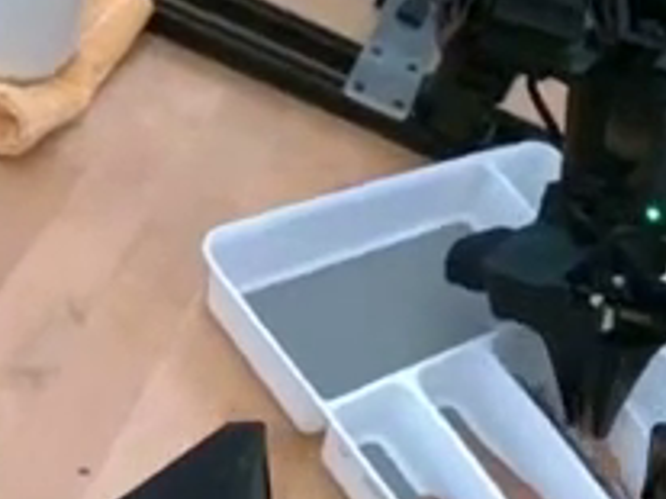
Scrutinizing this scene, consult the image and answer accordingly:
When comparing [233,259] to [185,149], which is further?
[185,149]

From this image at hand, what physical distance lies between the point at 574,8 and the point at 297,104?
214 mm

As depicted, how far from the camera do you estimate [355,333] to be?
0.629 meters

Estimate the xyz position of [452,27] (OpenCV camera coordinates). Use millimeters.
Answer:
(83, -153, 726)

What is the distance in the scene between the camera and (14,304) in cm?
57.0

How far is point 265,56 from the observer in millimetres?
778

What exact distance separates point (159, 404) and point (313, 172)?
0.761 ft

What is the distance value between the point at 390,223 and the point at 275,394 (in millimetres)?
168

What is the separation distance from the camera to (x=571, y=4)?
0.675 m

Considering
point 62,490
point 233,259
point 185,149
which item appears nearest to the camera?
point 62,490

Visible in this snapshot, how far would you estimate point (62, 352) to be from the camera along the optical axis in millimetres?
558

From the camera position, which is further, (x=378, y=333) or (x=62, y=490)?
(x=378, y=333)

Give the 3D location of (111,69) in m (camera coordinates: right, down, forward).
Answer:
(-0.151, -0.123, 0.727)

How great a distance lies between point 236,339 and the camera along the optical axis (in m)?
0.588

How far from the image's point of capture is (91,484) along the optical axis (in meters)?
0.510

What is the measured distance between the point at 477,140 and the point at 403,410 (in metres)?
0.288

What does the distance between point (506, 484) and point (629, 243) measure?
166 millimetres

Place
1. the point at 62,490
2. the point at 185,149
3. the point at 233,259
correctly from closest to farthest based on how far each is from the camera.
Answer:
the point at 62,490 → the point at 233,259 → the point at 185,149

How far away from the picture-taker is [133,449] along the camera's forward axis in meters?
0.532

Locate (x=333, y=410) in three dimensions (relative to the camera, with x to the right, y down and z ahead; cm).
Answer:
(0.0, 8.2, 53.0)

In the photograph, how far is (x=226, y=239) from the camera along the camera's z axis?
59.2cm

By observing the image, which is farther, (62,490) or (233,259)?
(233,259)

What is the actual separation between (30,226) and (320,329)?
17.8 cm
